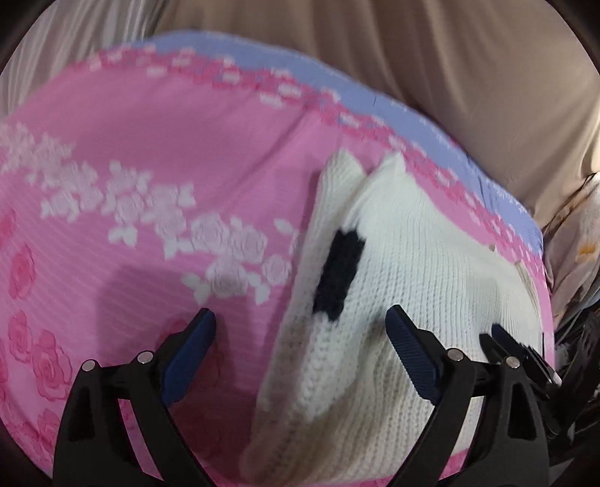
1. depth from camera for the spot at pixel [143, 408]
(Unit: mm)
Roughly 40 mm from the viewpoint.
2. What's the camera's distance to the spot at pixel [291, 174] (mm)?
Around 191 mm.
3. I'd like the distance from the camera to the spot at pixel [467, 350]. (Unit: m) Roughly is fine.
The camera is 0.13 m from the spot at pixel [467, 350].
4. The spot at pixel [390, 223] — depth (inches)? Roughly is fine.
7 in or so.
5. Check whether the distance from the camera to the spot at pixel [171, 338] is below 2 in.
No.
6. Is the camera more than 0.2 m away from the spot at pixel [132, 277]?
No.
